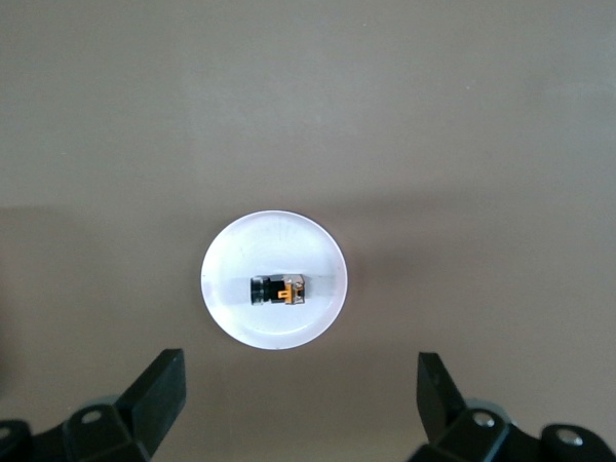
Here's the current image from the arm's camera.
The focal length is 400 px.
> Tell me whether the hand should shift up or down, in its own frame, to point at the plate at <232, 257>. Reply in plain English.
You'd move down.
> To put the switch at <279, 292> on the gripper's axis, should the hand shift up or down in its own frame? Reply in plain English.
Move down.
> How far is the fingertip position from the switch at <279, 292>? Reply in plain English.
roughly 0.331 m
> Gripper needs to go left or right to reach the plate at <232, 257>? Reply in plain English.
My answer: left.
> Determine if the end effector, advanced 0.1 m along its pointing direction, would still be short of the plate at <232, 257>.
yes
